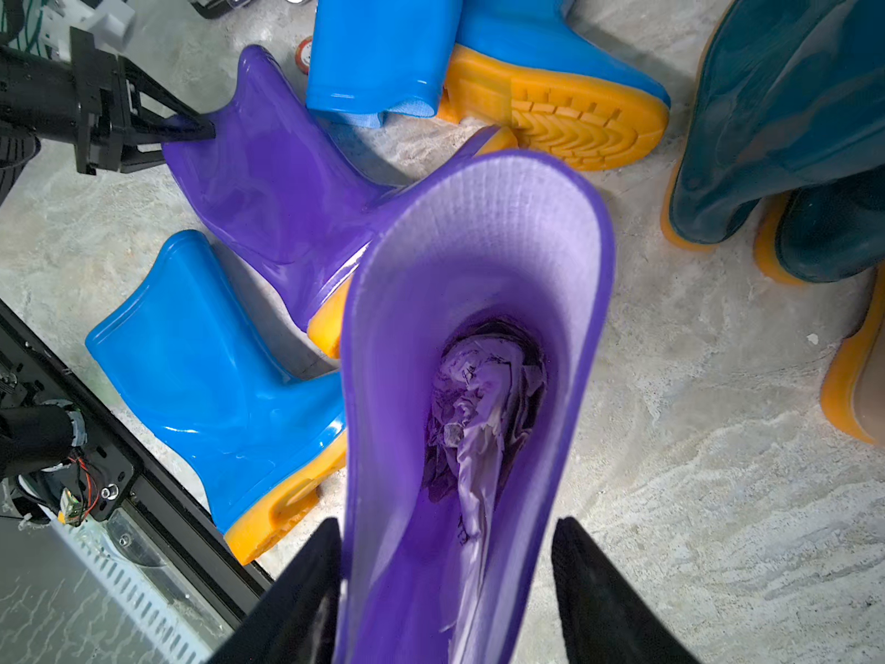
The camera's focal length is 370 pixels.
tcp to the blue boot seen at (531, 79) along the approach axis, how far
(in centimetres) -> 26.9 centimetres
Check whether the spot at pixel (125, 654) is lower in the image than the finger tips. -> yes
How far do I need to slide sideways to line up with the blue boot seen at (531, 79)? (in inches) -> 2.6 inches to the right
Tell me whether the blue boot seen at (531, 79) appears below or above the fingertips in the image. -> above
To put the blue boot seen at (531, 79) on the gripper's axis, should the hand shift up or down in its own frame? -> up
